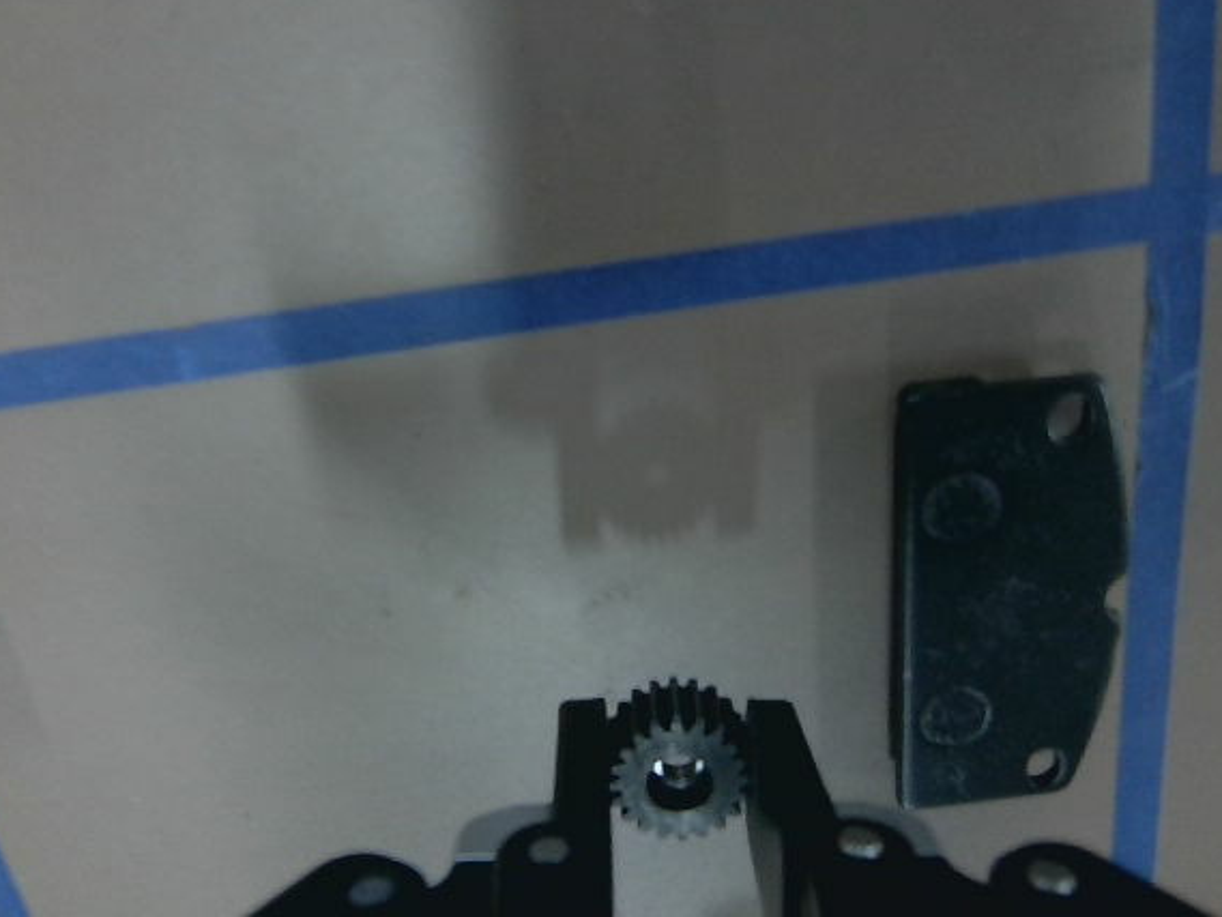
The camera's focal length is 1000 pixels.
<question>What does the bearing gear seen at (681, 767) measure across? In centimeters, please.</question>
<answer>1.8 cm</answer>
